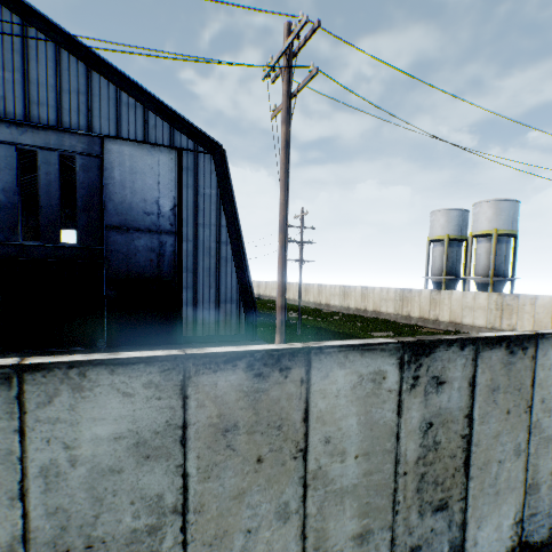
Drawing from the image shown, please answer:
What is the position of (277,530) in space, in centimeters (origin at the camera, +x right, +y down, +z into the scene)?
(1, 260, 350)

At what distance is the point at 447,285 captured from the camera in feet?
136

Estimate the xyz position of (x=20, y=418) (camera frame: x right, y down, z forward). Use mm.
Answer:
(-1899, 1070, 2692)

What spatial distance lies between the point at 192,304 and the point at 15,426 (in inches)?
717

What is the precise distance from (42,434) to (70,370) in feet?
1.70

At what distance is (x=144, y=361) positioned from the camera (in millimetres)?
3030

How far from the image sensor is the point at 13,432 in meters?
2.67

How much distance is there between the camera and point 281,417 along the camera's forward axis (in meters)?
3.52

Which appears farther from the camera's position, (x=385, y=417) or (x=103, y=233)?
(x=103, y=233)

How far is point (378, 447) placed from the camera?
399cm

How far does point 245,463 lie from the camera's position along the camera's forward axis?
3368mm

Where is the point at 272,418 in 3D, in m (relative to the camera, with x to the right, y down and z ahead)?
(-0.03, 1.41, 3.48)

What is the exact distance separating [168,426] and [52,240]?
59.1 ft

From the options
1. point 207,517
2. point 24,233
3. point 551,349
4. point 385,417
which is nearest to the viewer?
point 207,517

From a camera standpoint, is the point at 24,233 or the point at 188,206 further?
the point at 24,233

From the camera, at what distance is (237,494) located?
334 cm

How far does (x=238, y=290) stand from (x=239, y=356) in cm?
1847

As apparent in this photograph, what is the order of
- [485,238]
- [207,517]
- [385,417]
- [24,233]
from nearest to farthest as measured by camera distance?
1. [207,517]
2. [385,417]
3. [485,238]
4. [24,233]

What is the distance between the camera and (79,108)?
1868 centimetres

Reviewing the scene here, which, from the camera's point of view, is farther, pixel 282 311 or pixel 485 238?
pixel 485 238

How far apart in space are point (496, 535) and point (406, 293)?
3459cm

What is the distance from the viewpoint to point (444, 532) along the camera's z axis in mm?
4414

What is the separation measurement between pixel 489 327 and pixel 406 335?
753cm
